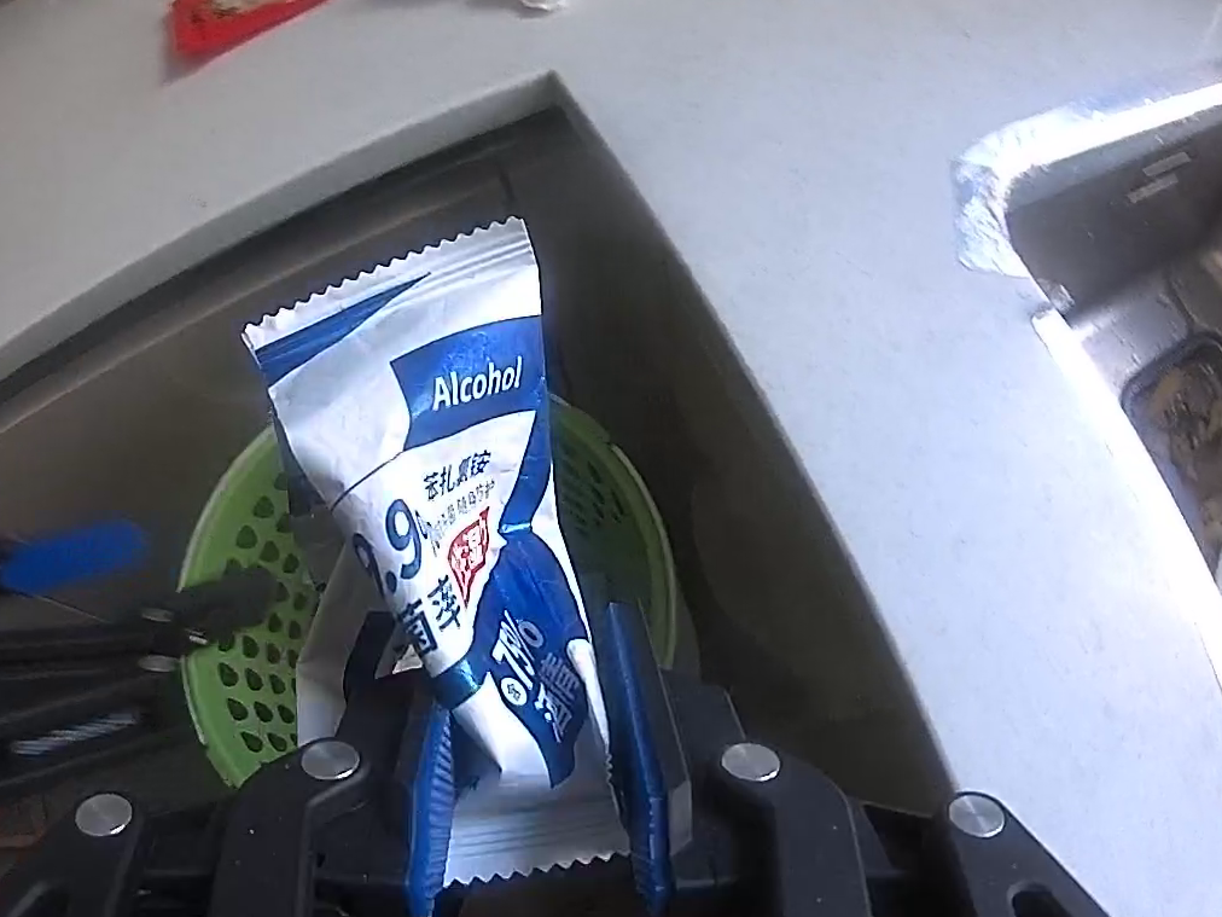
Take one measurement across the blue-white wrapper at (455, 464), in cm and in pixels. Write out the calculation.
Physical span ~ 7.9 cm
Edge pixels: (379, 268), (574, 766)
Span in pixels = sqrt((574 - 379)**2 + (766 - 268)**2) = 535 px
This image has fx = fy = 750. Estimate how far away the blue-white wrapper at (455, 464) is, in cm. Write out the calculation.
Distance from the camera = focal length * physical span / span in pixels = 750 * 7.9 / 535 = 11.1 cm
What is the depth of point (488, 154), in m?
0.300
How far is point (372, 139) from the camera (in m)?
0.271
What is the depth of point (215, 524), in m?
0.389
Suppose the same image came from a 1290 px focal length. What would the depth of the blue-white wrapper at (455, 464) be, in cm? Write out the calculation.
Distance from the camera = focal length * physical span / span in pixels = 1290 * 7.9 / 535 = 19.0 cm
